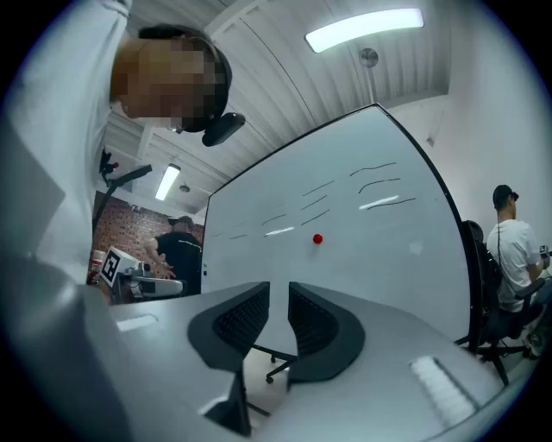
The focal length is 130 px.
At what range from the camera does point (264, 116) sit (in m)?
1.45

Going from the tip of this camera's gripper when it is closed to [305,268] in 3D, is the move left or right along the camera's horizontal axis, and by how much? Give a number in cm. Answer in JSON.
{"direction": "right", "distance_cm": 9.7}

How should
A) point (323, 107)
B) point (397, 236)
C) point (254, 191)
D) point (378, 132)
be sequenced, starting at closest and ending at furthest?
point (397, 236)
point (378, 132)
point (254, 191)
point (323, 107)

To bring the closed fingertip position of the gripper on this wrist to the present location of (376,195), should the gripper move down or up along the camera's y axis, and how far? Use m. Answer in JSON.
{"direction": "up", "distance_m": 0.124}

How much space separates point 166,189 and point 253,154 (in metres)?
1.75

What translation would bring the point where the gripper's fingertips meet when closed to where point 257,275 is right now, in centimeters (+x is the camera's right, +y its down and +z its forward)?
(-7.1, 17.0, 38.2)

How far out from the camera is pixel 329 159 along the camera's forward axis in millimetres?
463

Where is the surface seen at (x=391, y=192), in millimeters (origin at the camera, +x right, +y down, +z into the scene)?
(330, -79, 304)

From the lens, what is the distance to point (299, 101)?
1.28 m

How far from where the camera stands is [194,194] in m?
2.89

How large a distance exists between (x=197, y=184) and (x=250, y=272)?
280.5 cm

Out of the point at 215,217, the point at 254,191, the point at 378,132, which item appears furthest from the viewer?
the point at 215,217

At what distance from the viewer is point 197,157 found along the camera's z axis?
6.321ft

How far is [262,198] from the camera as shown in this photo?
607 millimetres

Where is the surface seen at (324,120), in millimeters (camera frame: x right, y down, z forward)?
(663, -1384, 1508)

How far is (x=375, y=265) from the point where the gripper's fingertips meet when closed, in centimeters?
32.0

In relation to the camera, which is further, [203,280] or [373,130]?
[203,280]

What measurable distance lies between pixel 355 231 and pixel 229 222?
24.17 inches

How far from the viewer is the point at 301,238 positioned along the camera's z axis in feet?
1.42

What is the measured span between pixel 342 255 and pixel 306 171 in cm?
34.8

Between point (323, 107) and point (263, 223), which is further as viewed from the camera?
point (323, 107)

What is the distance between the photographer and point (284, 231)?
0.48 m

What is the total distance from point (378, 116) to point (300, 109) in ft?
4.66

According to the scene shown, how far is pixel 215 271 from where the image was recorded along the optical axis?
66.5 cm

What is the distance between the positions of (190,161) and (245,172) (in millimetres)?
1944

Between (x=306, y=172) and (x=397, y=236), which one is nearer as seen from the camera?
(x=397, y=236)

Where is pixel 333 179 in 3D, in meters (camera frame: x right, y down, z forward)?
(0.198, -0.142, 0.429)
